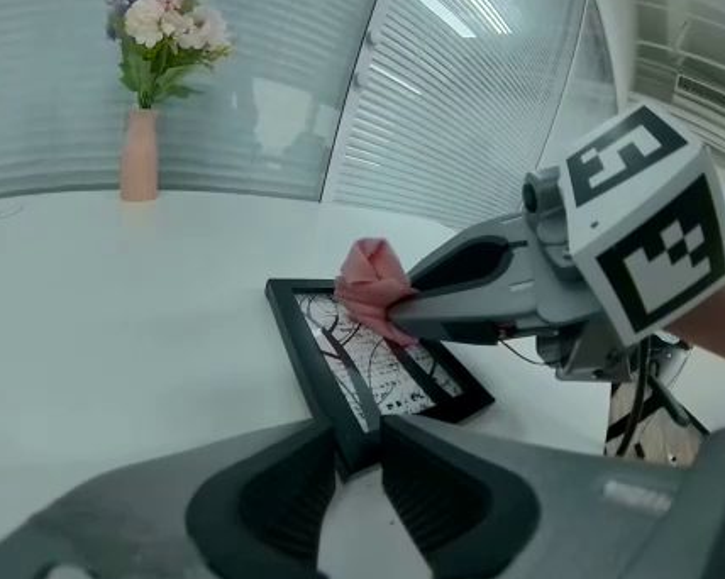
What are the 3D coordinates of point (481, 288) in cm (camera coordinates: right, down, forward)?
(6.9, 0.0, 14.0)

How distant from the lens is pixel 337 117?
1.543 ft

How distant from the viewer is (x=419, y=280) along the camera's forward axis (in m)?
0.186

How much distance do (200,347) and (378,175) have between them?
58.2 cm

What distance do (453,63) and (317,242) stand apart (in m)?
0.626

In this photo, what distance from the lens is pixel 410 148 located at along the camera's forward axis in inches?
23.88

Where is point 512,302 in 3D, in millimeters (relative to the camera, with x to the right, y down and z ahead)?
(77, 7, 122)

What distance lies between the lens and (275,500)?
6.0 cm

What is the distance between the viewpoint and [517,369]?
0.223m

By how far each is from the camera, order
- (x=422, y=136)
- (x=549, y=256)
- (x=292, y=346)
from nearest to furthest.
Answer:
(x=549, y=256)
(x=292, y=346)
(x=422, y=136)

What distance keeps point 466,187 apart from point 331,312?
825 mm

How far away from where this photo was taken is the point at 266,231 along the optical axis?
1.045 ft

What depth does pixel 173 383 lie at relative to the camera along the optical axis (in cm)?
11.1

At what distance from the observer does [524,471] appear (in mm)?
53

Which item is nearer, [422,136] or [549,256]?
[549,256]

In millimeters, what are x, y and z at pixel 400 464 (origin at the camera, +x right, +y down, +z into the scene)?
(16, 70, 91)

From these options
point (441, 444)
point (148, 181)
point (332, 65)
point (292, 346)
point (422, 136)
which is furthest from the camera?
point (422, 136)

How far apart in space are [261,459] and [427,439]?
5.6 centimetres

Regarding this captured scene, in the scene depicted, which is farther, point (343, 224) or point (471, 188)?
point (471, 188)

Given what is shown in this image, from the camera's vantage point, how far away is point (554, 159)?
1.116 metres

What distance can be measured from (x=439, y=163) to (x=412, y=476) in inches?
30.62

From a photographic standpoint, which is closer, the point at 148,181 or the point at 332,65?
the point at 148,181

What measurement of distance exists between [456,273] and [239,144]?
1.464 feet
